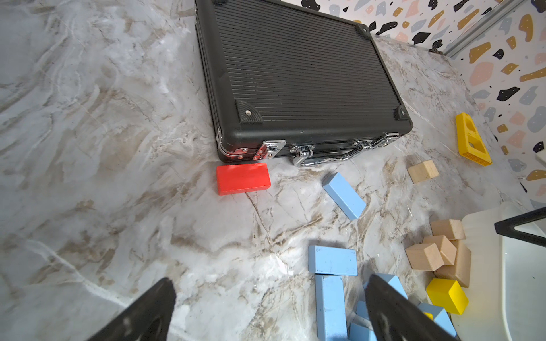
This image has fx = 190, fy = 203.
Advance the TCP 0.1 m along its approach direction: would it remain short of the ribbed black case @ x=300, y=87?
yes
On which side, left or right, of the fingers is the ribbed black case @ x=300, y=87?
right
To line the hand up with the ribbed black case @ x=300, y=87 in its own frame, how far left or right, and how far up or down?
right: 0.037 m; up: 0.074 m
